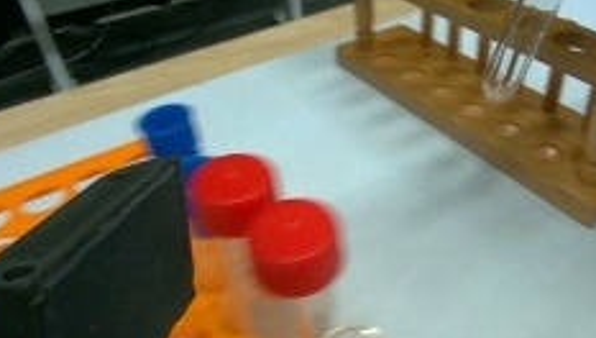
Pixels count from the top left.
What is the distance between the camera and the spot at pixel <144, 101>?
=> 463 mm.
What is the distance between the camera and the wooden rack seen at <535, 157>?
=> 298 mm.
What is the distance between the camera and the spot at pixel <364, 265>?
=> 273 mm.
What is the distance between the camera and the spot at pixel <541, 265>?
=> 257 mm.
